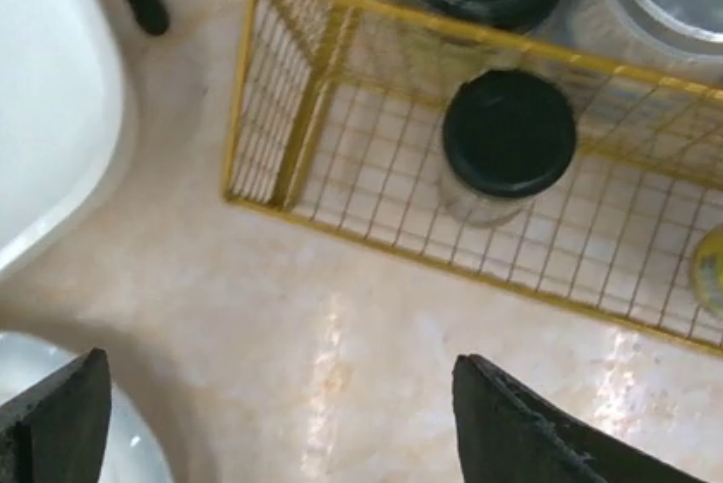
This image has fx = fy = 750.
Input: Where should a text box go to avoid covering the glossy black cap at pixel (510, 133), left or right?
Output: Left.
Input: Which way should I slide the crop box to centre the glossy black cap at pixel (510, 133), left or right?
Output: Right.
